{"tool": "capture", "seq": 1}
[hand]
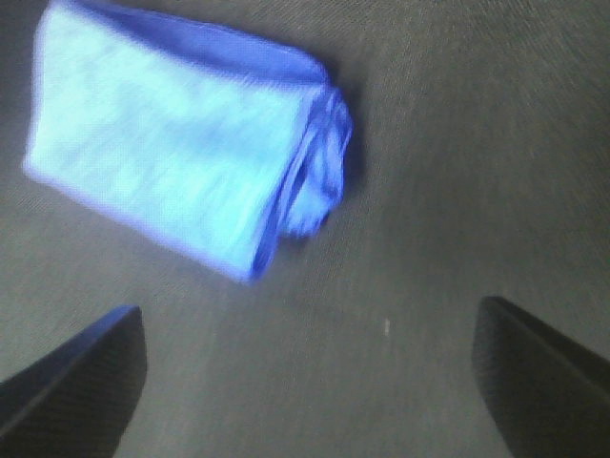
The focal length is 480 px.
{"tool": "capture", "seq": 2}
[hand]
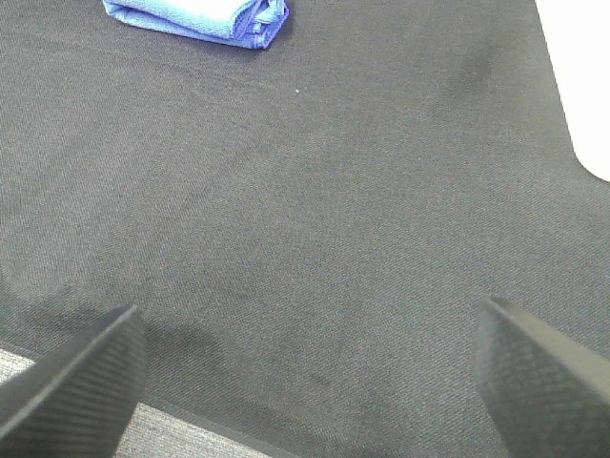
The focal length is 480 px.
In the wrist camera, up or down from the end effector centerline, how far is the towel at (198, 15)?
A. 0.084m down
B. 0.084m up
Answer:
B.
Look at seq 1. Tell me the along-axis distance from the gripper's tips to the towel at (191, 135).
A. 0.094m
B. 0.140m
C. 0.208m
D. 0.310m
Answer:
B.
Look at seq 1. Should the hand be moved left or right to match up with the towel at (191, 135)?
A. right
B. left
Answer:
B.
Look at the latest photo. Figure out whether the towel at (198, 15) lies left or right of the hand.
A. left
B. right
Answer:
A.
